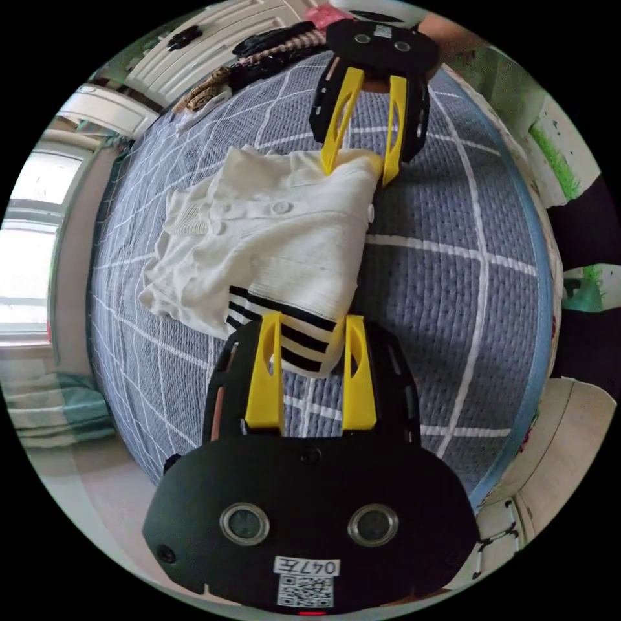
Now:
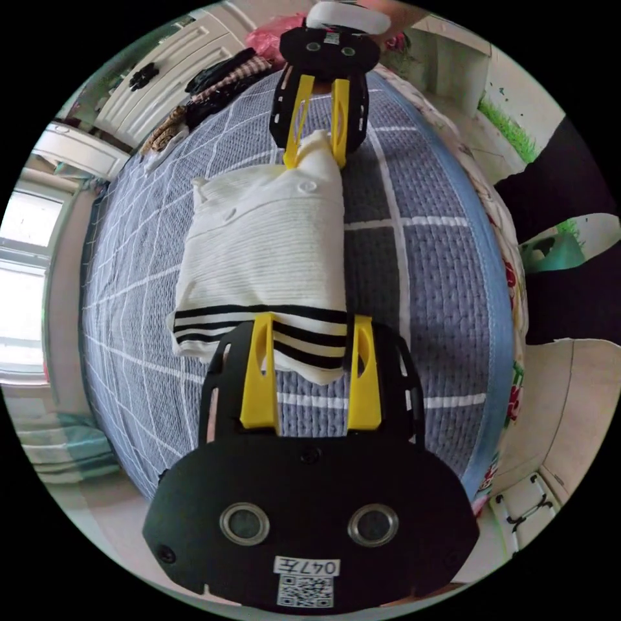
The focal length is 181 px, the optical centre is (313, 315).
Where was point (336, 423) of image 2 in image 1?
hidden
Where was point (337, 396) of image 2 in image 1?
hidden
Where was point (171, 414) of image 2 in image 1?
[189, 403]
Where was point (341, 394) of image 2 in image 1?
hidden
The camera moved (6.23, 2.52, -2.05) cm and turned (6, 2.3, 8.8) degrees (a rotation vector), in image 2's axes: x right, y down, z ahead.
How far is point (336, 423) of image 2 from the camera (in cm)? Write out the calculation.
Same point in image 1: hidden, so can't triangulate
Depth ≈ 15.5 cm
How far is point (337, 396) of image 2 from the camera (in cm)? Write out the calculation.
Same point in image 1: hidden, so can't triangulate
Depth ≈ 15.8 cm
